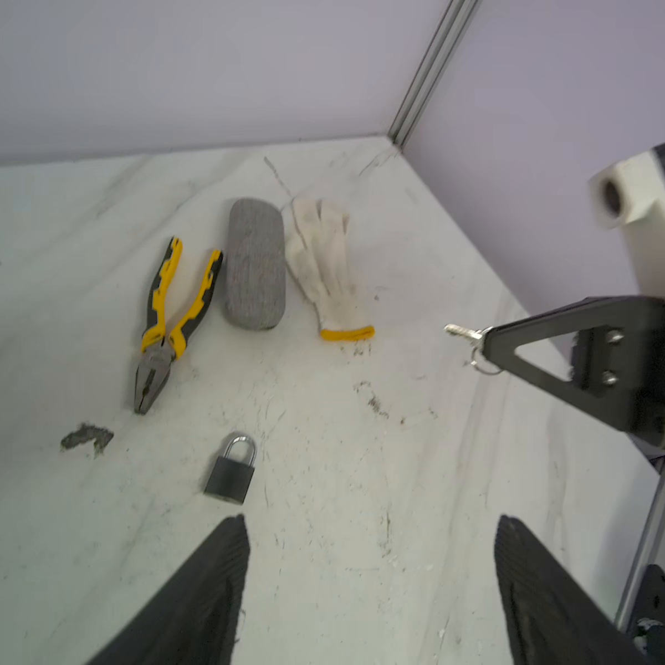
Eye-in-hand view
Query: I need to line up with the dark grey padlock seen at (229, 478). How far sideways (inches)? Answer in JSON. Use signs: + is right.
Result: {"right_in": -4.6}
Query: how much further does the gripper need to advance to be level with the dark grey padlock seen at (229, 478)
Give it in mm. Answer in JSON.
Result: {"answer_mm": 161}
